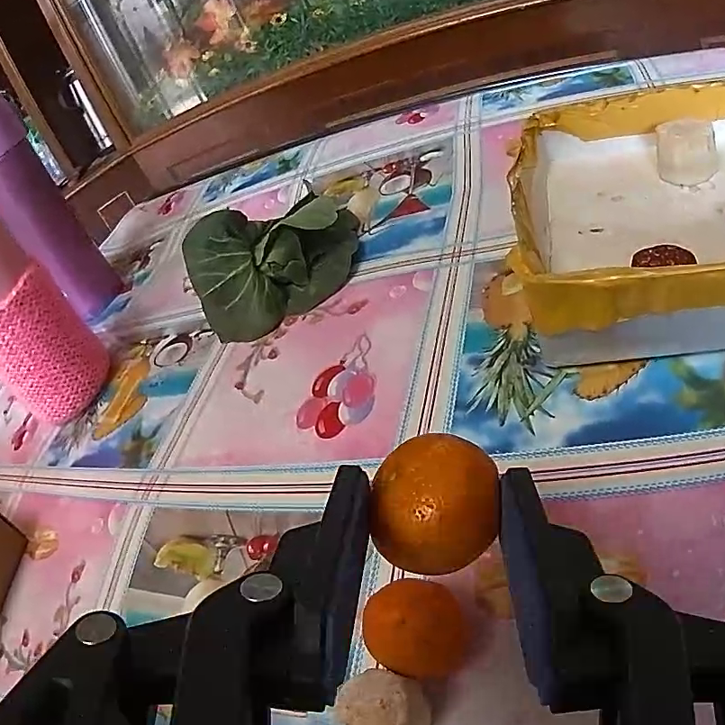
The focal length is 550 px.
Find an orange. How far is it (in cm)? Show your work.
Pixel: (438, 490)
Opposite edges: (434, 433), (434, 574)
Span in the image = 574 - 433 = 141 px
Actual span: about 3.1 cm
Distance = focal length * actual span / span in the image = 550 * 3.1 / 141 = 12.1 cm
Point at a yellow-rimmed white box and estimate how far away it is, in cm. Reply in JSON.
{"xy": [588, 194], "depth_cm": 30.5}
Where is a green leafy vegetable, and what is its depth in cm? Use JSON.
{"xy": [253, 275], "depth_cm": 31.9}
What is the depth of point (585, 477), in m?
0.18
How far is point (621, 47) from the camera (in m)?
0.98
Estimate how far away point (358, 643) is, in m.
0.16
